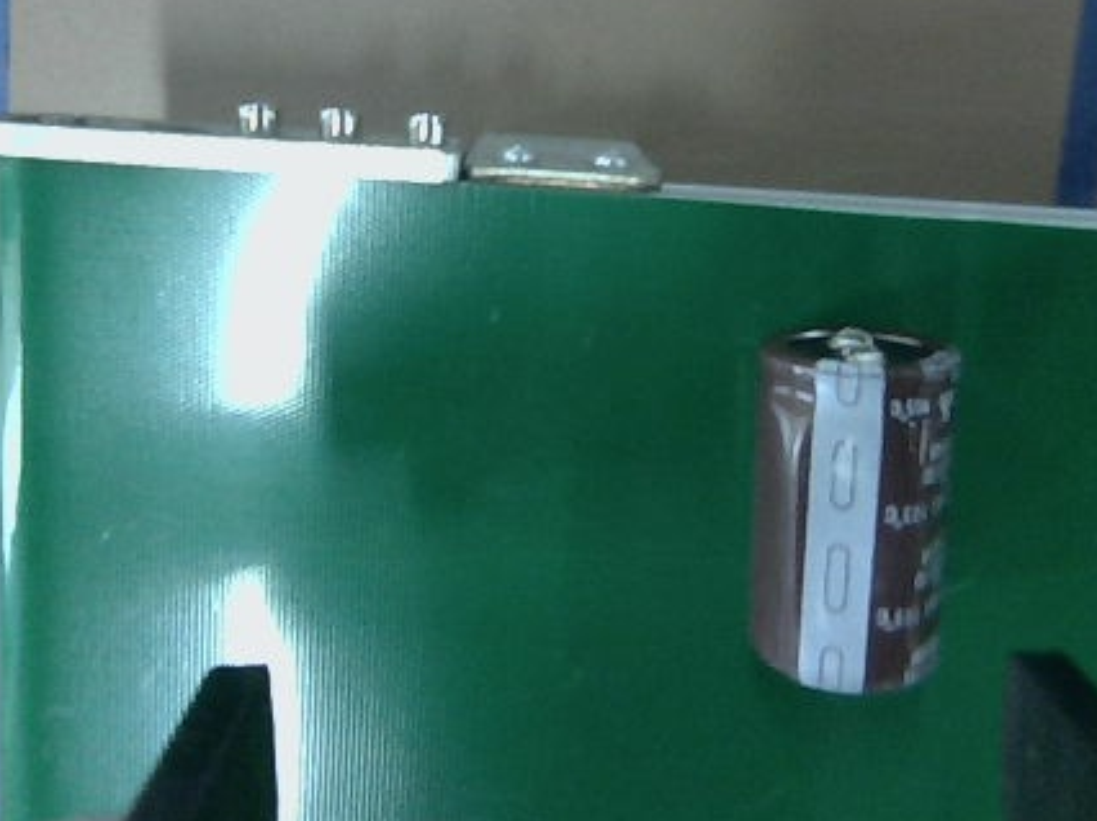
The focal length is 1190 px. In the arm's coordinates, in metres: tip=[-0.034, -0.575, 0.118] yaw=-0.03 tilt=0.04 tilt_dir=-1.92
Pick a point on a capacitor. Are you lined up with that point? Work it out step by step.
Capacitor: pixel (856, 402)
Where the gripper would land: (609, 546)
Error right in the picture ≈ 0.040 m
Error up in the picture ≈ 0.029 m
Picture right, in the arm's axes = (cos(yaw), sin(yaw)) = (cos(-0.03), sin(-0.03)) = (1.000, -0.030)
Picture up, in the arm's axes = (-sin(yaw), cos(yaw)) = (0.030, 1.000)
Move = error right · picture right + error up · picture up = 0.040 · (1.000, -0.030) + 0.029 · (0.030, 1.000) = (0.041, 0.028) m
Target = tip + move = (-0.034, -0.575) + (0.041, 0.028) = (0.007, -0.547) m
Length of the move = √(0.041² + 0.028²) = 0.050 m
Lined up (within 0.02 m)? 0.050 ≥ 0.02, so no
